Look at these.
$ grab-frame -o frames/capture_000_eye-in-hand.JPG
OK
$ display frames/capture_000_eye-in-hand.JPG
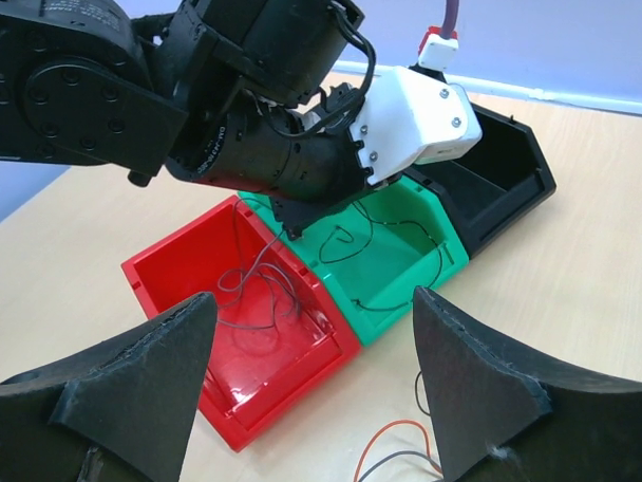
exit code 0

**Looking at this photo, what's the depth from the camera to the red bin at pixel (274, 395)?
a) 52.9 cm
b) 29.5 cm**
b

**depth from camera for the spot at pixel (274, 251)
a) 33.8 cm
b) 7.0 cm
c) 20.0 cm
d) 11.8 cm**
a

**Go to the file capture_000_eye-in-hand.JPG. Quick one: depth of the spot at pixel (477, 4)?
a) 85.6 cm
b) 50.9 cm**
b

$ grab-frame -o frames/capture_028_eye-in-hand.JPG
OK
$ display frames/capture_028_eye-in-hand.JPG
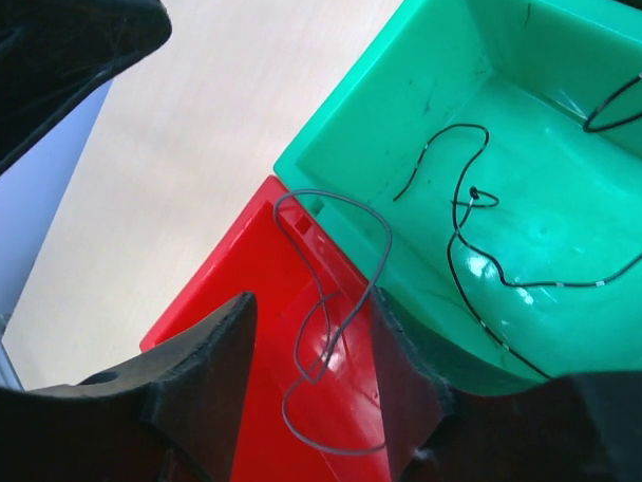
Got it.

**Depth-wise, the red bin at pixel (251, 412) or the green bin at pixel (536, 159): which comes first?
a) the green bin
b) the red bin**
a

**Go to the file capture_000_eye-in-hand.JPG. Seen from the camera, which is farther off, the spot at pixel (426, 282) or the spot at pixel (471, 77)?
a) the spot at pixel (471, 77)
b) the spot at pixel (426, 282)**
a

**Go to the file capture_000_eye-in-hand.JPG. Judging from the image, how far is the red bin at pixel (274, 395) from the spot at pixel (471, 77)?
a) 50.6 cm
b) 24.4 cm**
a

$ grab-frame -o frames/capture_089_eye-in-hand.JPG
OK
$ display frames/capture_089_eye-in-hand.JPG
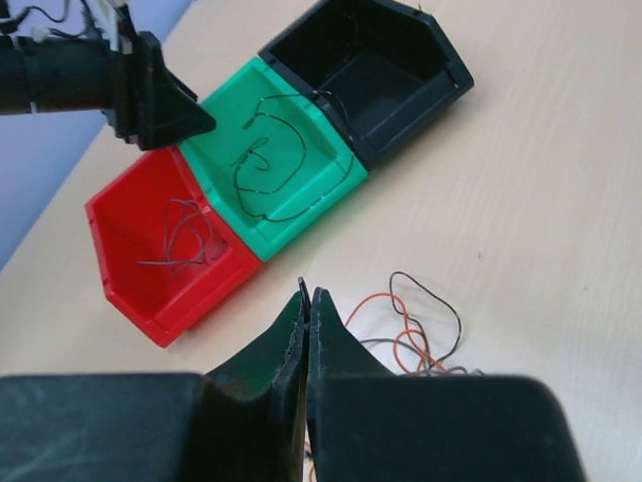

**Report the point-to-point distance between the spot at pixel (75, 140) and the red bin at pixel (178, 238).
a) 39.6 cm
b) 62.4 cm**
a

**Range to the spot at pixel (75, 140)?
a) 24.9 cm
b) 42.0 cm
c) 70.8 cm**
c

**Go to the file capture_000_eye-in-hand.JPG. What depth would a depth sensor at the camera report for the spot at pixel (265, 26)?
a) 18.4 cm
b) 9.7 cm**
a

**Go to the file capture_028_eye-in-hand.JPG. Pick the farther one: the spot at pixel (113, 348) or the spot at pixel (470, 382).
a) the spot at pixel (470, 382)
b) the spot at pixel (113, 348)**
b

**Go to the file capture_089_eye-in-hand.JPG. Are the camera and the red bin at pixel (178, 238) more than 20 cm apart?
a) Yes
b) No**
a

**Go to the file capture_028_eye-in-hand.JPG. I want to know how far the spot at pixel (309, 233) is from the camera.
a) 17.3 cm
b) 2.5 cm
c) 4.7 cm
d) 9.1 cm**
a

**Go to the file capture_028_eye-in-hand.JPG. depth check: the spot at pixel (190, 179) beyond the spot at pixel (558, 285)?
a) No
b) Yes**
b

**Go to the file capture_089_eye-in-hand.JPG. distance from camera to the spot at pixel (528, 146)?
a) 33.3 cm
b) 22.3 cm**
a

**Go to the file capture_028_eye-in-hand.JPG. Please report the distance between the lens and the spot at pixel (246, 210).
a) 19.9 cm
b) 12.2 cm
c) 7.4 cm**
a

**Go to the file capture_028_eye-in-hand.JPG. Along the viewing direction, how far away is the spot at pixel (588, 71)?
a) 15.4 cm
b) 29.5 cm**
a

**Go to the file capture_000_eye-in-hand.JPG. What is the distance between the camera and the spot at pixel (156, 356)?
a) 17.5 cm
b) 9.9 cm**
b

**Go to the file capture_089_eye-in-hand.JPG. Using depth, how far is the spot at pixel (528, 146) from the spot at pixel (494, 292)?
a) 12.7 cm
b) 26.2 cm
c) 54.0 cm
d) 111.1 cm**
a

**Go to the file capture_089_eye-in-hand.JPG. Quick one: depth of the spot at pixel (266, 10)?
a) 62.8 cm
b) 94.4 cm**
a

